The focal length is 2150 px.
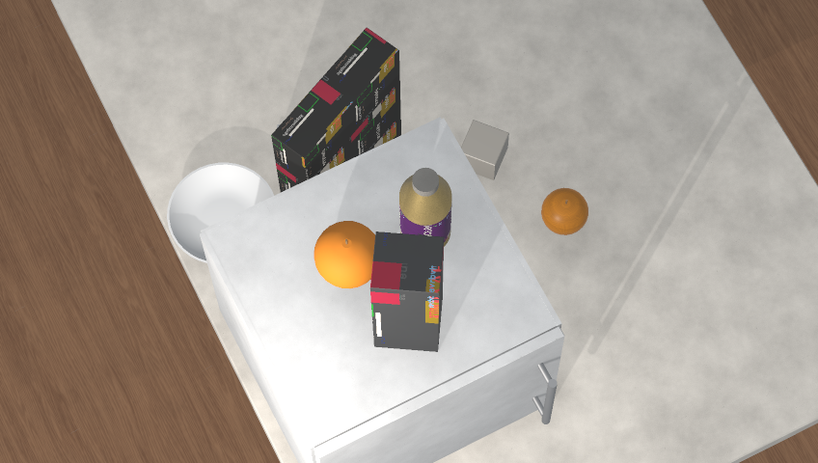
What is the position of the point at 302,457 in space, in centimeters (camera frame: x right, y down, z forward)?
(-13.1, 27.8, 263.8)

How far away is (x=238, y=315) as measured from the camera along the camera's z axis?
8.423 feet

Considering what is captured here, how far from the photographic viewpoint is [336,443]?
2.468m

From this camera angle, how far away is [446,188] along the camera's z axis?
245.3 cm

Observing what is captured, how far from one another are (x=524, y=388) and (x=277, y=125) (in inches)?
21.19

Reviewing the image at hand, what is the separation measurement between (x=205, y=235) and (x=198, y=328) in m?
1.189

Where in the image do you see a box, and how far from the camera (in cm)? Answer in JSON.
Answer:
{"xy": [407, 290], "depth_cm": 232.1}

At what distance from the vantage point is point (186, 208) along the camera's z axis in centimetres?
285.9

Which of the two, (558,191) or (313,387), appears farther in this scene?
(558,191)

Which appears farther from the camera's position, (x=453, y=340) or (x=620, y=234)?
(x=620, y=234)

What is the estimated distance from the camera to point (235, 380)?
3.698 meters

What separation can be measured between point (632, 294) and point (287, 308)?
52.5cm

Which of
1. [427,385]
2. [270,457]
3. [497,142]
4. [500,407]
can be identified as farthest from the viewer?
[270,457]

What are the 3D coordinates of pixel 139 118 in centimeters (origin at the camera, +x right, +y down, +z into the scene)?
(-36.7, -15.4, 292.0)

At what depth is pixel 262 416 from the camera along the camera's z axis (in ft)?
9.067

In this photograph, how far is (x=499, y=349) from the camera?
250.8cm

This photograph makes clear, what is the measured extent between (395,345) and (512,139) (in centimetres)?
50.5

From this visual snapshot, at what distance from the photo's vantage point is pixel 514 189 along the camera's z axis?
2877 millimetres
